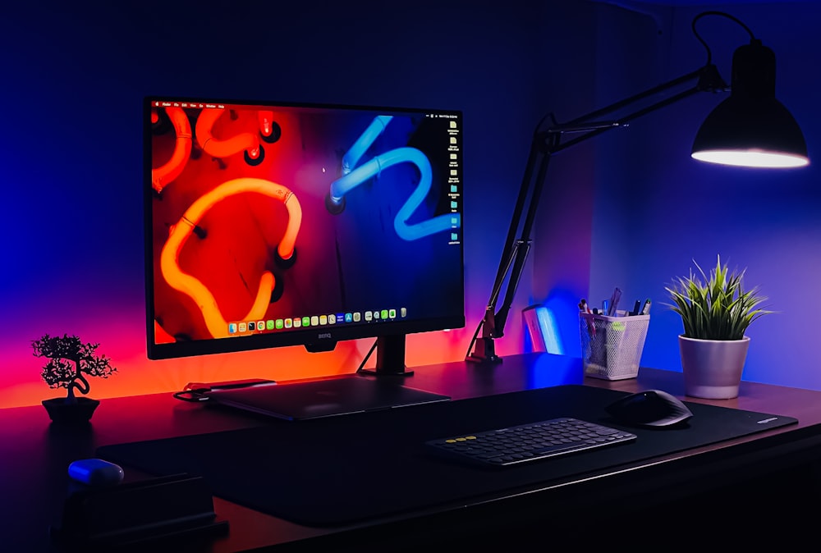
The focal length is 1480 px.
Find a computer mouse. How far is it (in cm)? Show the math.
Position in the image: (649, 409)
Edge pixels: (604, 408), (690, 410)
Size in pixels = √((690 - 604)² + (410 - 408)²) = 86 px
Real size ≈ 12.0 cm
Depth = focal length × real size / size in pixels = 1480 × 12.0 / 86 = 206.5 cm
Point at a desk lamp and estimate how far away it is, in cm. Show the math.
Position in the image: (713, 142)
Edge pixels: (469, 346), (774, 73)
Size in pixels = √((774 - 469)² + (346 - 73)²) = 409 px
Real size ≈ 64.3 cm
Depth = focal length × real size / size in pixels = 1480 × 64.3 / 409 = 232.7 cm
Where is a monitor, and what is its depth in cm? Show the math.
Position in the image: (299, 226)
Edge pixels: (146, 226), (461, 224)
Size in pixels = √((461 - 146)² + (226 - 224)²) = 315 px
Real size ≈ 47.4 cm
Depth = focal length × real size / size in pixels = 1480 × 47.4 / 315 = 222.7 cm
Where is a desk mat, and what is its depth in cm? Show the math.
Position in the image: (397, 454)
Edge pixels: (107, 459), (791, 419)
Size in pixels = √((791 - 107)² + (459 - 419)²) = 685 px
Real size ≈ 86.9 cm
Depth = focal length × real size / size in pixels = 1480 × 86.9 / 685 = 187.8 cm
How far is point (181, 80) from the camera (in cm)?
234.5
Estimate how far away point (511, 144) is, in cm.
285.0
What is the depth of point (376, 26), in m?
2.595
